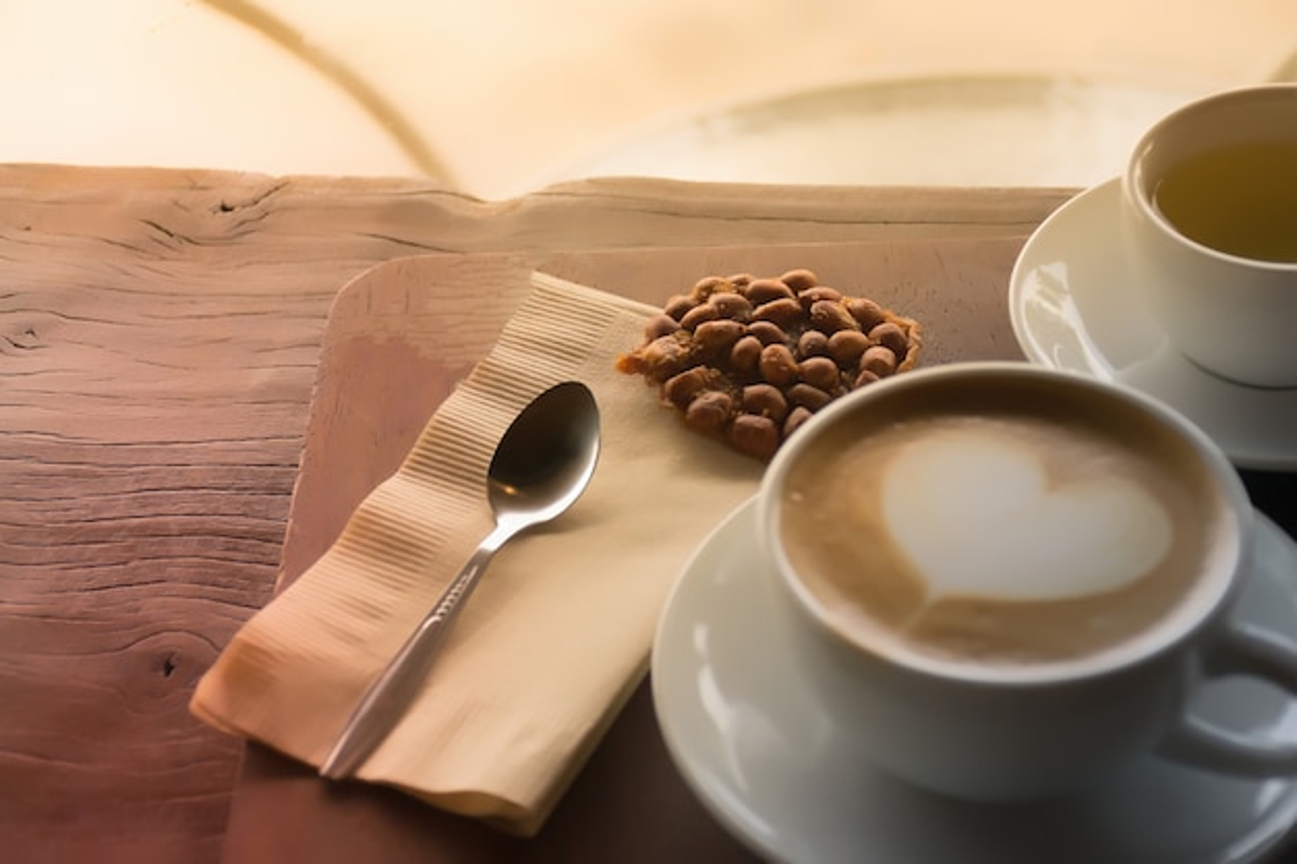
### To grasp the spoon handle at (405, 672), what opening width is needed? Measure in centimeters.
0.8cm.

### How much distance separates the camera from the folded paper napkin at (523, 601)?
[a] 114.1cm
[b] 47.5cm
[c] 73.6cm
[b] 47.5cm

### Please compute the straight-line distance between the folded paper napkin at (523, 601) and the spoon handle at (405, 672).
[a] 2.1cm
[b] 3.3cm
[b] 3.3cm

